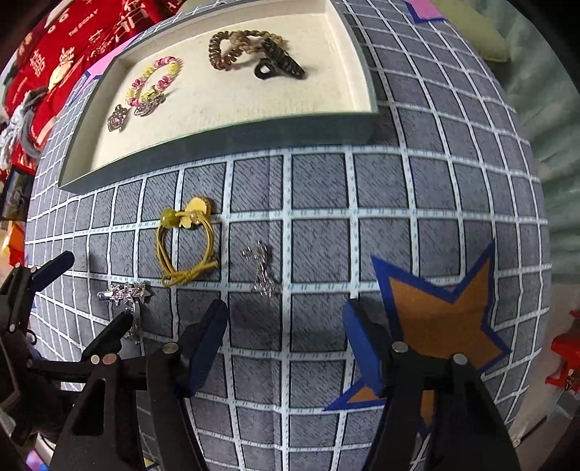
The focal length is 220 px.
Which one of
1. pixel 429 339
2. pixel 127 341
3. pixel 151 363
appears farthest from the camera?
pixel 127 341

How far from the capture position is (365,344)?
0.274 feet

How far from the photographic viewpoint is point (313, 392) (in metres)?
0.119

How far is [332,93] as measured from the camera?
0.429 ft

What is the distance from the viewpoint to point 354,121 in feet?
0.331

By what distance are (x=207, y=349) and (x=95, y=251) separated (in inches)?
6.48

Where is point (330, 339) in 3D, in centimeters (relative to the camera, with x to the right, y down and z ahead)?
(2.7, 5.4, 12.1)

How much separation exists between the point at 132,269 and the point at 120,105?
0.174 m

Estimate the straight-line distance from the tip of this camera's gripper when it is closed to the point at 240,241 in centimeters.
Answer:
4.8

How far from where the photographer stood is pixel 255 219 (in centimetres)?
13.2

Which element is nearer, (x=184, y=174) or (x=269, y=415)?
(x=269, y=415)

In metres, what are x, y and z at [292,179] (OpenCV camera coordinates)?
(0.005, -0.041, 0.131)

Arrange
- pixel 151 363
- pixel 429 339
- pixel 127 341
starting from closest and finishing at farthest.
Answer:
pixel 151 363
pixel 429 339
pixel 127 341

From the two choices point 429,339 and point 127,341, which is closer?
point 429,339

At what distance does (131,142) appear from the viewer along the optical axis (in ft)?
0.501

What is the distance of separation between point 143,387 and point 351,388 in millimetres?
116

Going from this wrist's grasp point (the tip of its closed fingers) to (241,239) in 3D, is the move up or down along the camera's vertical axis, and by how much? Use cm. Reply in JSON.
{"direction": "up", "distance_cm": 4.1}

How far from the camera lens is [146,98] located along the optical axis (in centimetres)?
14.8

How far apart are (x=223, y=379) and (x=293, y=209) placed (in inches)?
4.75

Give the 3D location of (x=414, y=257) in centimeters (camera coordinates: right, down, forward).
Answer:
(7.8, 0.6, 11.7)

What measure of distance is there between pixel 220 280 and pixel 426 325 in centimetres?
13.2

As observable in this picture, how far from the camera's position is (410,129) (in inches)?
4.83

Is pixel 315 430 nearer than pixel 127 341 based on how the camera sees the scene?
Yes

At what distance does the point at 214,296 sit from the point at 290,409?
9.1cm

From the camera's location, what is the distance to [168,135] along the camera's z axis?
14.6cm

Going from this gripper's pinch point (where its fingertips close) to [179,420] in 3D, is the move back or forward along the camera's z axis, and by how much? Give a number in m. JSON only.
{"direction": "back", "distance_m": 0.086}

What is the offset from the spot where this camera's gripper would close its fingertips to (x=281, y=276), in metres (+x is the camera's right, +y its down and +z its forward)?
(-0.003, -0.020, -0.002)
